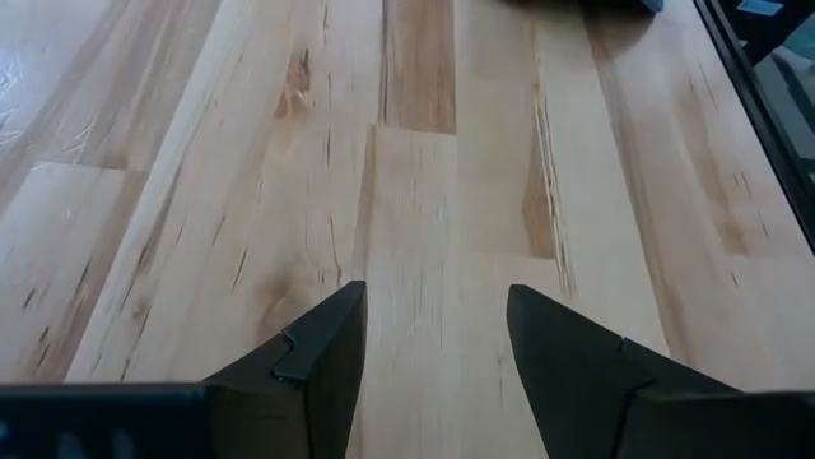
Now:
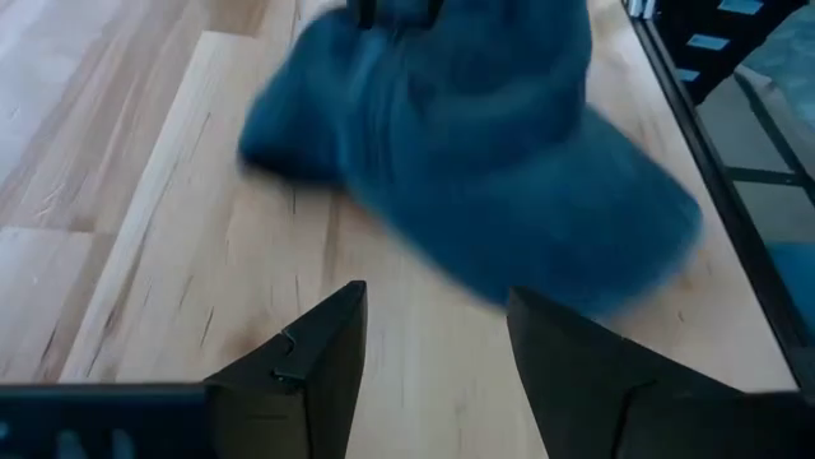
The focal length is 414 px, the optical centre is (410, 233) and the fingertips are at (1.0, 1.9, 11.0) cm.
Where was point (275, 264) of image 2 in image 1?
[310, 205]
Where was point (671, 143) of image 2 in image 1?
[727, 106]
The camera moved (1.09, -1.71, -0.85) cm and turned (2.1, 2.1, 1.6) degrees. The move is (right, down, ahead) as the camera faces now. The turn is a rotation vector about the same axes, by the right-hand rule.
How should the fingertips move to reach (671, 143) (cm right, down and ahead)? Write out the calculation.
In image 1: (727, 106)
Lens distortion: small
With the camera's turn undone = (727, 106) rotated by (-2.1, -2.1, -1.6) degrees = (697, 117)
Disparity in x = 697 − 671 = 26 px
Pixels from centre = 697 − 410 = 287 px
Depth = (focal length × move right − pixels from centre × move ahead) ÷ disparity = (414 × 1.09 − 287 × (-0.85)) ÷ 26 = (451.26 − (-243.95)) ÷ 26 = 695.21 ÷ 26 = 26.7 cm
Right of the camera ≈ 17.0 cm
Down from the camera ≈ -5.9 cm
From the fingertips = (right, down, depth) − fingertips = (17.0, -5.9, 26.7) − (1.0, 1.9, 11.0) = (16.0, -7.8, 15.7) cm
If I closed now, would that point be between the fingertips? no
